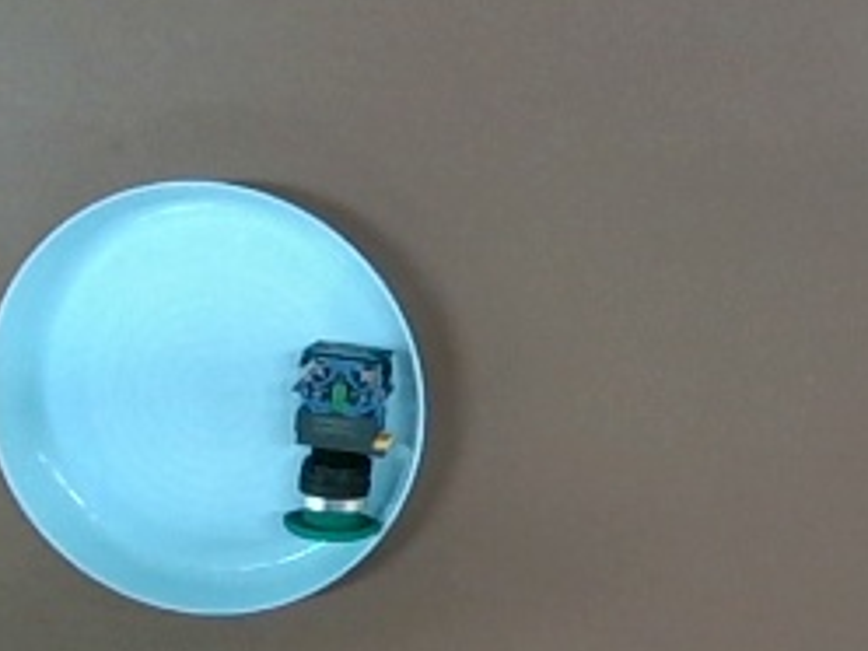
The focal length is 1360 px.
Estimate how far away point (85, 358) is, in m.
0.57
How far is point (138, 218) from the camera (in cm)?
56.3
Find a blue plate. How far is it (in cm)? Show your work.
Position in the image: (155, 323)
Edges: (206, 183), (206, 610)
Span in pixels = 610 - 183 = 427 px
Physical span ~ 18.1 cm
Distance = focal length * physical span / span in pixels = 1360 * 18.1 / 427 = 57.6 cm
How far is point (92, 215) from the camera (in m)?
0.55
